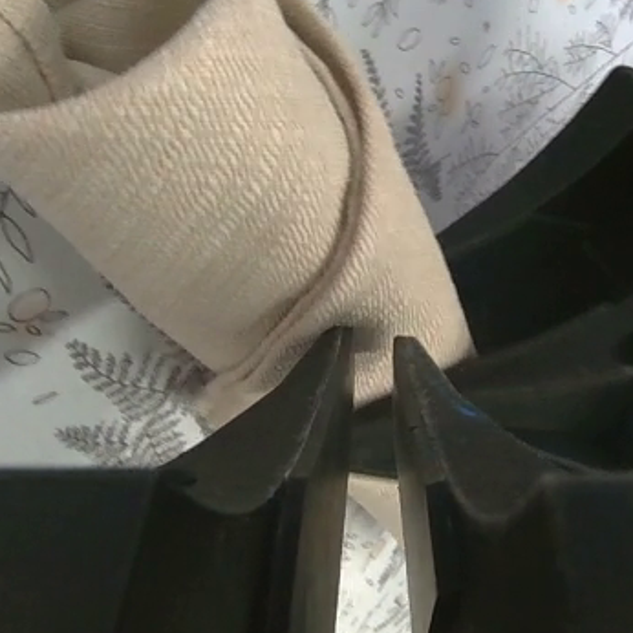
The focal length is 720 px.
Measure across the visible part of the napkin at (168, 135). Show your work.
Real size: about 5.8 cm
Endpoints: (62, 235), (308, 6)
Size in pixels = sqrt((308 - 62)^2 + (235 - 6)^2) = 336 px
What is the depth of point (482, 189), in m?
0.270
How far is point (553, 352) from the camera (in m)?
0.163
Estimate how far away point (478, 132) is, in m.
0.253
